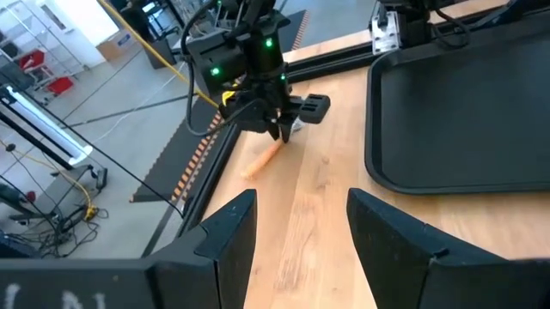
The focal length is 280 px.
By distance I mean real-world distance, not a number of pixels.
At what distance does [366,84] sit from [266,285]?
41.4 cm

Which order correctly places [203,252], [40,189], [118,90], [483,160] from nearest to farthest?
[203,252] → [483,160] → [40,189] → [118,90]

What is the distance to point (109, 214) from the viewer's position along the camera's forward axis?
212.8cm

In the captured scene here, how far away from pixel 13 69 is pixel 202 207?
21.100ft

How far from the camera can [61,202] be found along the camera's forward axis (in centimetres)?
246.7

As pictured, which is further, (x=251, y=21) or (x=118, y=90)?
(x=118, y=90)

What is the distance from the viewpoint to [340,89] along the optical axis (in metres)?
0.571

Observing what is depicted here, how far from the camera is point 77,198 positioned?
242.8 centimetres

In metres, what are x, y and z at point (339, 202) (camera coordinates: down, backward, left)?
(0.063, -0.385, -0.087)

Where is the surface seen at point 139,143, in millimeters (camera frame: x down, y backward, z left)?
(-136, -2766, 1372)

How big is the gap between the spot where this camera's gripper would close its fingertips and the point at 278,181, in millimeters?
350

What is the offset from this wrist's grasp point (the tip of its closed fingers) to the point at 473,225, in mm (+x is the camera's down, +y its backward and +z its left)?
(54, -188, -202)

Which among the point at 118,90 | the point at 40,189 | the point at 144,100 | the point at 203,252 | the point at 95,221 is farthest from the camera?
the point at 118,90

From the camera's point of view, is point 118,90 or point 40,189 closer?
point 40,189

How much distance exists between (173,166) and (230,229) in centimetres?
230.1

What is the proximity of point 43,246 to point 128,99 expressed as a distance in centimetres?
230.5

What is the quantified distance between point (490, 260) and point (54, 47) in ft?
22.793

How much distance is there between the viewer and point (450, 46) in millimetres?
509

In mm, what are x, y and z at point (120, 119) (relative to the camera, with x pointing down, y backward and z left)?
(-471, -3452, 1952)

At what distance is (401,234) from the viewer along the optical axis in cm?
6.8

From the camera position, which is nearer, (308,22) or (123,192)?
(123,192)

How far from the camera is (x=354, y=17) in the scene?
2.827 metres

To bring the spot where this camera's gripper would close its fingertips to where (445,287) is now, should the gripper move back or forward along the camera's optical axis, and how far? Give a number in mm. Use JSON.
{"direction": "back", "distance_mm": 56}

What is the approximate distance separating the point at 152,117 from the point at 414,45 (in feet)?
10.064

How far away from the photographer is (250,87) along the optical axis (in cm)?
41.5

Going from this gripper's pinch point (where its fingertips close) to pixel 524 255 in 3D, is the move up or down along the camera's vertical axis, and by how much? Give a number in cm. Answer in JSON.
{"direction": "down", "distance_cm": 7.4}

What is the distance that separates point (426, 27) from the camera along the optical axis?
53.0 cm
